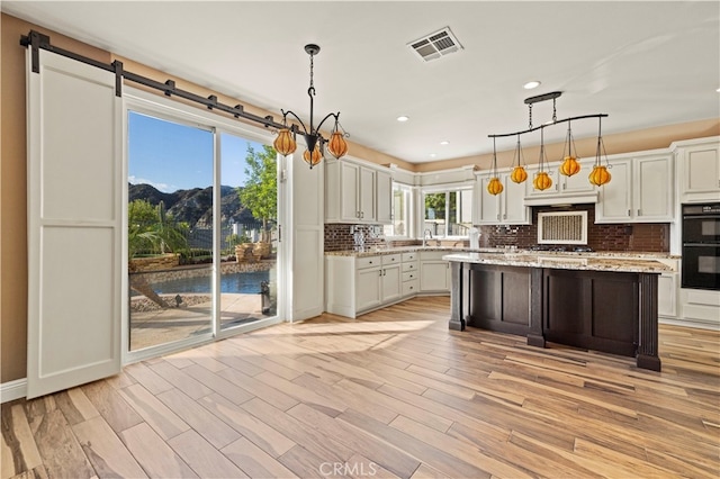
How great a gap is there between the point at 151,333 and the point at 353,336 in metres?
2.07

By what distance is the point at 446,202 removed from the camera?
6969mm

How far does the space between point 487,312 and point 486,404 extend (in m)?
1.86

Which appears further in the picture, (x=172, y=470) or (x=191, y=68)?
(x=191, y=68)

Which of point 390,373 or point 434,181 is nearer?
point 390,373

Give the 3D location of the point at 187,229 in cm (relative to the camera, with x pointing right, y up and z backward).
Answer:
(-179, 10, -339)

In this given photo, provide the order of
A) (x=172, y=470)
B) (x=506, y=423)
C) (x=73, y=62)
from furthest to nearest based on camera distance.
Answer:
(x=73, y=62) → (x=506, y=423) → (x=172, y=470)

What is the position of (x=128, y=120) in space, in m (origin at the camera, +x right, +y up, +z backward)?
(-2.11, 1.08, -3.00)

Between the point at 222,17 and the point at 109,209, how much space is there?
1.75 meters

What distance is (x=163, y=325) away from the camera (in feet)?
10.9

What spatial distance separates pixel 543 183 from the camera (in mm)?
3783

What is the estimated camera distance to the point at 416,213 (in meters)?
7.09

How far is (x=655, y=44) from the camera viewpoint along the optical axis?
2695 millimetres

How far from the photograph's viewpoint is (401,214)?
7.06 metres

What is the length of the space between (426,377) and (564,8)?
2.91m

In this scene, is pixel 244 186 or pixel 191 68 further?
pixel 244 186

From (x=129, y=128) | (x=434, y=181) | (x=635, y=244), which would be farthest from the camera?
(x=434, y=181)

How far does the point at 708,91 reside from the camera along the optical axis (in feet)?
11.8

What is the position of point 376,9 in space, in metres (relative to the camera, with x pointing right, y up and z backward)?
(0.11, 1.60, -2.28)

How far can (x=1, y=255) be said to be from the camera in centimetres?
231

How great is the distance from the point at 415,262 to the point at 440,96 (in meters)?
3.12

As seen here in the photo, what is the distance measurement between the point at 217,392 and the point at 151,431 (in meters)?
0.51

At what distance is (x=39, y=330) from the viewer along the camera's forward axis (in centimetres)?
237
